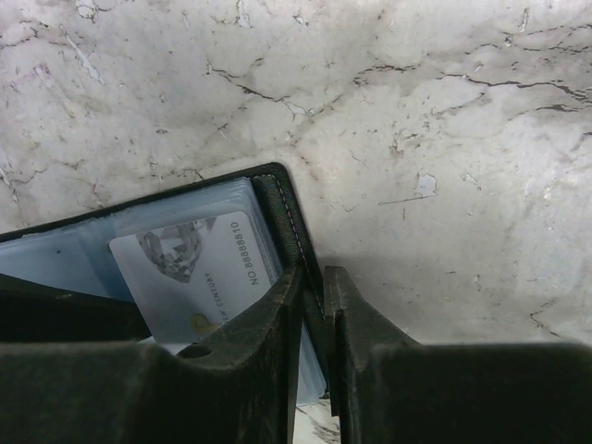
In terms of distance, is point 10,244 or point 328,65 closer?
point 328,65

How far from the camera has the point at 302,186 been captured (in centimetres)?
14.2

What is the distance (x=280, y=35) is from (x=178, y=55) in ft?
0.124

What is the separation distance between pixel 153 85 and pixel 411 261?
110 mm

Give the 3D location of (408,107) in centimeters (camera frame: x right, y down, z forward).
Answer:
(3.4, -3.5, 11.9)

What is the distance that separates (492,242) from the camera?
0.412ft

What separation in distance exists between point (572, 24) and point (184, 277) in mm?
144

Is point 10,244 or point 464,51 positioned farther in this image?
point 10,244

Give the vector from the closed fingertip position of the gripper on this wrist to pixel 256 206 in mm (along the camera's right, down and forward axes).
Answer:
(-21, -25, -6)

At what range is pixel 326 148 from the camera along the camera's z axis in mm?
133

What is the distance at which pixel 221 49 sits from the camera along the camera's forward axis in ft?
0.435

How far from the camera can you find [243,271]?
0.479 feet

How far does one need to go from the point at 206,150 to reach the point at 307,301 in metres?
0.068

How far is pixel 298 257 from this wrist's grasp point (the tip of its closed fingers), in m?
0.009

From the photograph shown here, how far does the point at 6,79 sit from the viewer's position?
168 mm

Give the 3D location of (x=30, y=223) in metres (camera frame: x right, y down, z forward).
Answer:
(-0.123, 0.001, 0.197)

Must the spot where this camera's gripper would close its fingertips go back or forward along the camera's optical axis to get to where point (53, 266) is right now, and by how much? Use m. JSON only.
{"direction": "forward", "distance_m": 0.024}

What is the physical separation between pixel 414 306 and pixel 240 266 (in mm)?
65

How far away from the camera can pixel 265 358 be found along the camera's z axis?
0.237 feet

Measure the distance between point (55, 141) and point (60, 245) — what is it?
0.139ft

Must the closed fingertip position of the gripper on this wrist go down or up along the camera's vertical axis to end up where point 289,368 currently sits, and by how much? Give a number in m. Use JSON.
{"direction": "down", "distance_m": 0.017}

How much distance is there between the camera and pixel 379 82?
11.9cm

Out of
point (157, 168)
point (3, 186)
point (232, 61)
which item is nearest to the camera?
point (232, 61)

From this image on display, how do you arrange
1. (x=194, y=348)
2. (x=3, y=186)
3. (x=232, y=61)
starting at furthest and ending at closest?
1. (x=3, y=186)
2. (x=232, y=61)
3. (x=194, y=348)

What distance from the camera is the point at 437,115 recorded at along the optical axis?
0.117 metres

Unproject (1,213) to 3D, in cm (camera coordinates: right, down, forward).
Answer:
(-13.8, -0.4, 20.1)

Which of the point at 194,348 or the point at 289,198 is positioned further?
the point at 289,198
